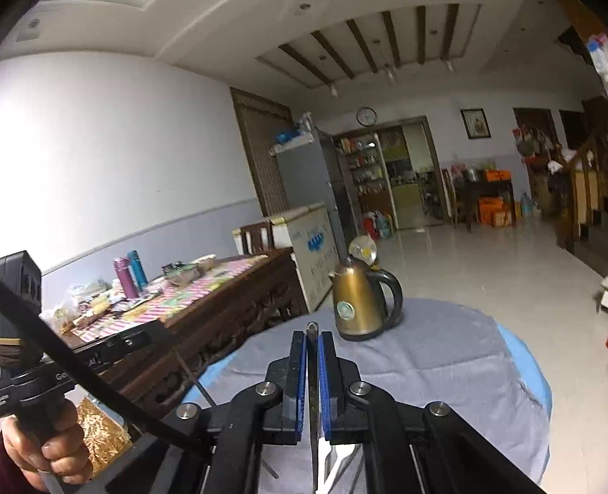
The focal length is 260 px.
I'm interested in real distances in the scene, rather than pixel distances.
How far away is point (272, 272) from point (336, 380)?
100.8 centimetres

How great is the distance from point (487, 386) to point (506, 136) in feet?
16.106

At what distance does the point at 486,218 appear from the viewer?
3.397 metres

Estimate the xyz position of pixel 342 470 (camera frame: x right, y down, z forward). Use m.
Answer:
(0.062, 0.364, 0.296)

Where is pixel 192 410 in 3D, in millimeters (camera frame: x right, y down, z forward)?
(-37, 52, 65)

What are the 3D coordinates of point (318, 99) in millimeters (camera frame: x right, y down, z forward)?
(237, -2664, 4040)

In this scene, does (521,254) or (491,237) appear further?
(491,237)

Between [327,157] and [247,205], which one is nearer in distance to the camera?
[247,205]

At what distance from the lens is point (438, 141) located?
3850 millimetres

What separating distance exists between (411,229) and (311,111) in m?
2.868

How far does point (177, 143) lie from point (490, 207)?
169.08 inches

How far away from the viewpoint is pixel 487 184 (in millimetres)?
3109

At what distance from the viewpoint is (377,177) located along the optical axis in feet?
15.160

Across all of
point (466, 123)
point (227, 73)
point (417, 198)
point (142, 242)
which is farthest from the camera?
point (417, 198)

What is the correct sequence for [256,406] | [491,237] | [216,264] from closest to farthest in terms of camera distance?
[256,406], [216,264], [491,237]

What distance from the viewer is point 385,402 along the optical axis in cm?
6.8

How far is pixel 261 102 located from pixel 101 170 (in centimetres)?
260.6

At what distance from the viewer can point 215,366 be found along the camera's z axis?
2.265 ft

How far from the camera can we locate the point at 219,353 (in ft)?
2.442

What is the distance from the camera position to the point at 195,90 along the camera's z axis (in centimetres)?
207.3

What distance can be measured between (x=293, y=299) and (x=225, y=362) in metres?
0.540

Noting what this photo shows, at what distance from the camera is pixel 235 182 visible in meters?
2.528

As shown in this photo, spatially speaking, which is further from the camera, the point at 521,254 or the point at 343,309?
the point at 521,254
